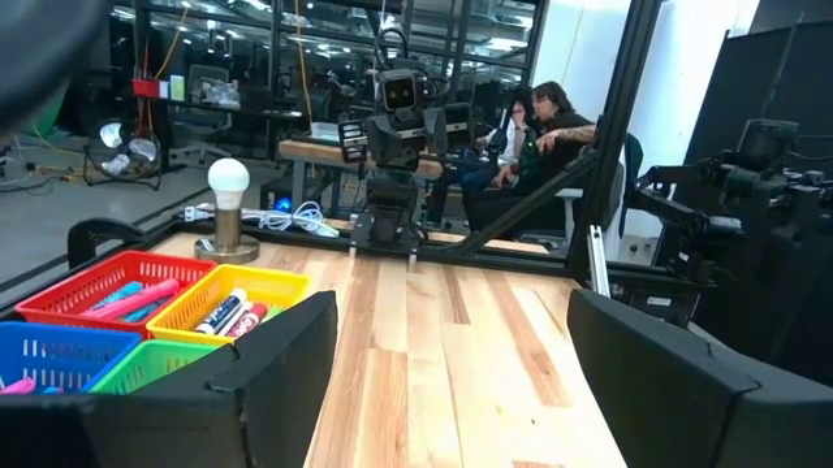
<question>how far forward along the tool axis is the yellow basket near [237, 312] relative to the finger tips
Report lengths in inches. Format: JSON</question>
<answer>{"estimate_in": 12.6}</answer>
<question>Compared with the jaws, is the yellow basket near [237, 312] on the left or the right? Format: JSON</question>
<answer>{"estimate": "left"}</answer>
